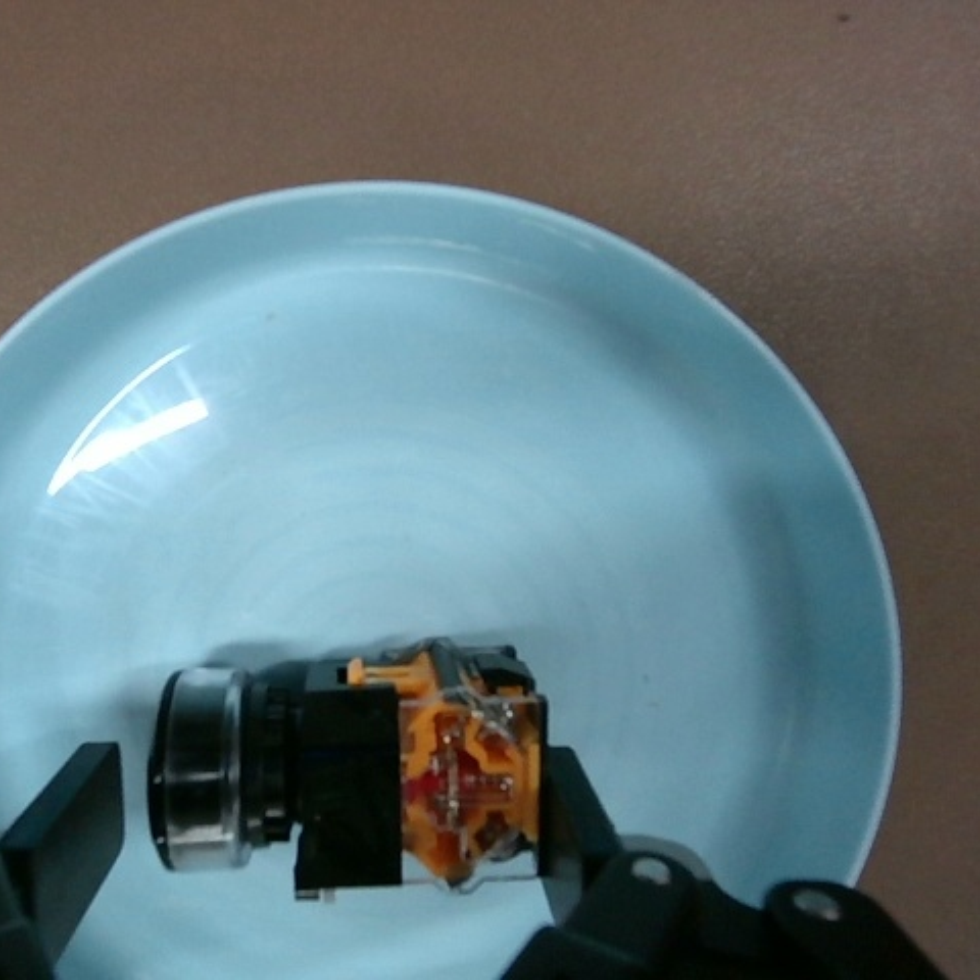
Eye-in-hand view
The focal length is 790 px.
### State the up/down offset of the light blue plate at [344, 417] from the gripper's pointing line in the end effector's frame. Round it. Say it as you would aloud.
Eight centimetres up.

